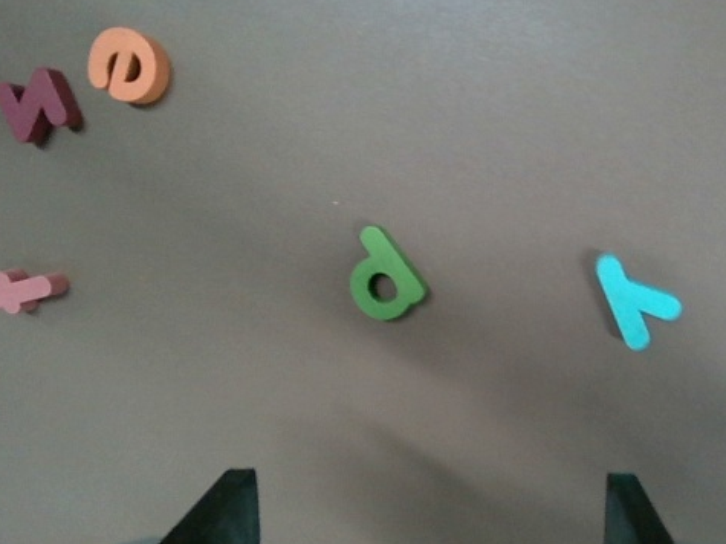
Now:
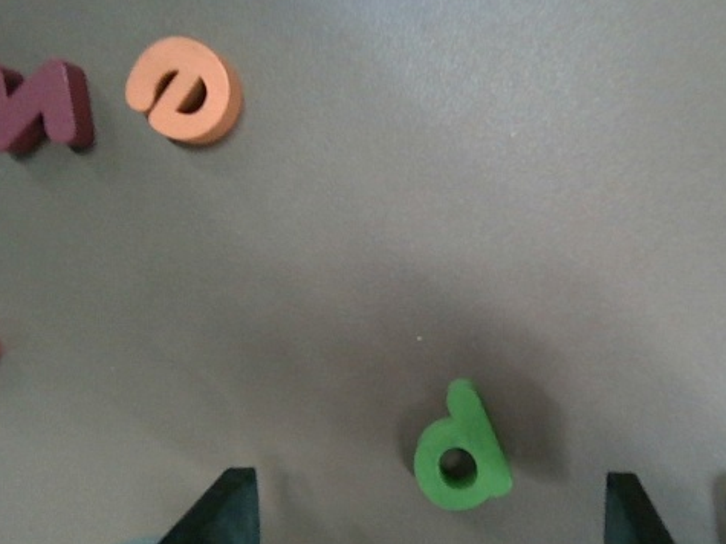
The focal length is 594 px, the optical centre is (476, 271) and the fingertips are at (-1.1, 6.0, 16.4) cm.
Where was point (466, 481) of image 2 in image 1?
[390, 296]
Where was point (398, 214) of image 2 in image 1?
[299, 116]
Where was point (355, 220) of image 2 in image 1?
[270, 129]
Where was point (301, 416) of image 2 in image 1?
[270, 279]
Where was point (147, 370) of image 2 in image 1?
[162, 273]
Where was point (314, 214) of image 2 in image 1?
[240, 132]
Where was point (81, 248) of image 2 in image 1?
[95, 197]
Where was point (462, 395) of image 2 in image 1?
[372, 236]
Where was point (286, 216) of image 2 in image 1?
[222, 138]
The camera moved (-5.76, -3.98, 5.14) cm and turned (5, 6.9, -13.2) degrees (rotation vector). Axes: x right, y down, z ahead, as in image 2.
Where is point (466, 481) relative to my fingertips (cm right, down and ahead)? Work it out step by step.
In image 1: (390, 296)
Lens distortion: small
Without the rotation = (390, 296) rotated by (-5, -6.9, 13.2) degrees = (305, 320)
Disparity in x = 305 - 466 = -161 px
Pixels from centre = 305 - 476 = -171 px
Depth = (focal length * move right - pixels from centre * move ahead) / disparity = (594 * (-5.76) - (-171) * 5.14) / (-161) = (-3421.44 - (-878.94)) / (-161) = -2542.5 / (-161) = 15.8 cm
Right of the camera = (x - centre x) * depth / focal length = (466 - 476) * 15.8 / 594 = -0.3 cm
Down from the camera = (y - centre y) * depth / focal length = (481 - 271) * 15.8 / 594 = 5.6 cm
Offset = (right, down, depth) - fingertips = (-0.3, 5.6, 15.8) - (-1.1, 6.0, 16.4) = (0.8, -0.4, -0.6) cm
Between the fingers? yes
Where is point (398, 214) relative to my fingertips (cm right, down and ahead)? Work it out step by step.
In image 1: (299, 116)
Lens distortion: small
Without the rotation = (299, 116) rotated by (-5, -6.9, 13.2) degrees = (259, 120)
Disparity in x = 259 - 398 = -139 px
Pixels from centre = 259 - 476 = -217 px
Depth = (focal length * move right - pixels from centre * move ahead) / disparity = (594 * (-5.76) - (-217) * 5.14) / (-139) = (-3421.44 - (-1115.38)) / (-139) = -2306.06 / (-139) = 16.6 cm
Right of the camera = (x - centre x) * depth / focal length = (398 - 476) * 16.6 / 594 = -2.2 cm
Down from the camera = (y - centre y) * depth / focal length = (214 - 271) * 16.6 / 594 = -1.6 cm
Offset = (right, down, depth) - fingertips = (-2.2, -1.6, 16.6) - (-1.1, 6.0, 16.4) = (-1.1, -7.6, 0.2) cm
Between the fingers? no
